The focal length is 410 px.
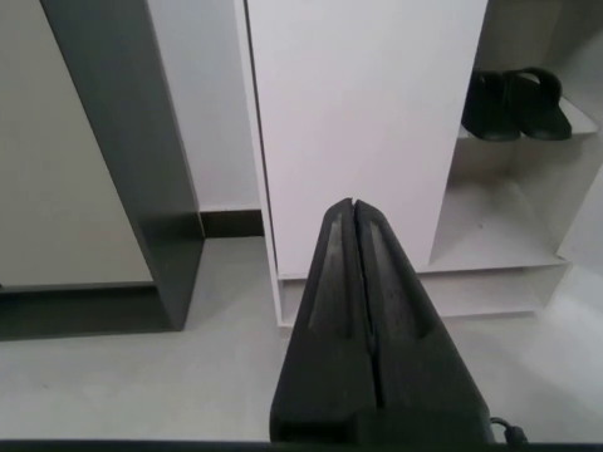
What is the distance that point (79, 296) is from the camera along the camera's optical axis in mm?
755

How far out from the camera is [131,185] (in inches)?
21.84

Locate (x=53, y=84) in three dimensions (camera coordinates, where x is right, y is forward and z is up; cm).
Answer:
(-26.0, 44.3, 14.8)

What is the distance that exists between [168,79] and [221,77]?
90 mm

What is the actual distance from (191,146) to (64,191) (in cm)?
29.0

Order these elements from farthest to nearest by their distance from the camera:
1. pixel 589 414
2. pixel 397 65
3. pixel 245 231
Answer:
pixel 245 231
pixel 589 414
pixel 397 65

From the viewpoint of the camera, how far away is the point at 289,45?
0.420 m

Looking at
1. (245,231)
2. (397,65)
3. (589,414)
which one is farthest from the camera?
(245,231)

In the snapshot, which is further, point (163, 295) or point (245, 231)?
point (245, 231)

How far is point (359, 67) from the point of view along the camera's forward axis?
433 mm

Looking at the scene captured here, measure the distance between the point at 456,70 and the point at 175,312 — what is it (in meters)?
0.554

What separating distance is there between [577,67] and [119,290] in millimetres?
834

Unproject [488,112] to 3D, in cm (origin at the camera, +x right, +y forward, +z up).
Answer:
(25.7, 55.5, 15.7)

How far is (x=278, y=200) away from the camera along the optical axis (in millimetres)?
541

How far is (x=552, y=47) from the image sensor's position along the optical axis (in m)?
0.653

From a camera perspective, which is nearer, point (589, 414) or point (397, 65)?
point (397, 65)

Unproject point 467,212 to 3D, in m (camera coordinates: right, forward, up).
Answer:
(0.296, 0.718, 0.023)

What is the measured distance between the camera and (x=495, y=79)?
597mm

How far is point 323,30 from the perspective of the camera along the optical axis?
41.0 cm

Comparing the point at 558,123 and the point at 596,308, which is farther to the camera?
the point at 596,308

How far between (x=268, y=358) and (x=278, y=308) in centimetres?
8.5

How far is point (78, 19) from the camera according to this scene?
0.443m

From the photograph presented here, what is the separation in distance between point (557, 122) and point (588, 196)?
11.6cm
